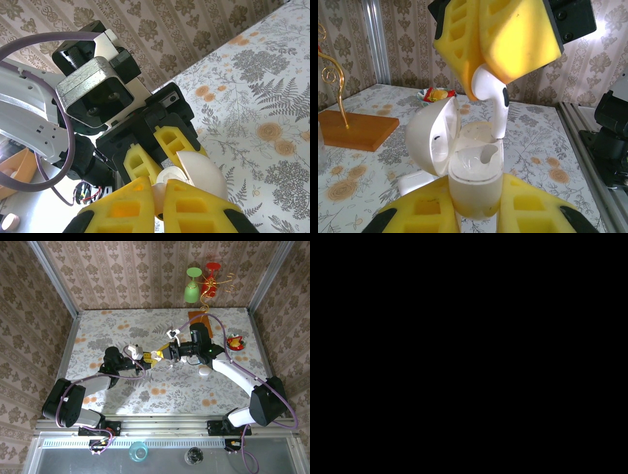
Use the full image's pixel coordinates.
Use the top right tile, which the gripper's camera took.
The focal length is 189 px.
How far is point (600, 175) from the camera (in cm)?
38.6
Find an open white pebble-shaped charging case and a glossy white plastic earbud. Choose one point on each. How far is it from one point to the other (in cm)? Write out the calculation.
Open white pebble-shaped charging case: at (473, 187), depth ≈ 6.1 cm
Glossy white plastic earbud: at (498, 107), depth ≈ 7.5 cm
Offset across the image ≈ 2.9 cm
Depth offset = 7.5 − 6.1 = 1.4 cm
Total distance = √(offset across the image² + depth offset²) = √(2.9² + 1.4²) = 3.2 cm
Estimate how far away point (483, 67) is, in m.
0.072
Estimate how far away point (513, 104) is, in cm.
67.3
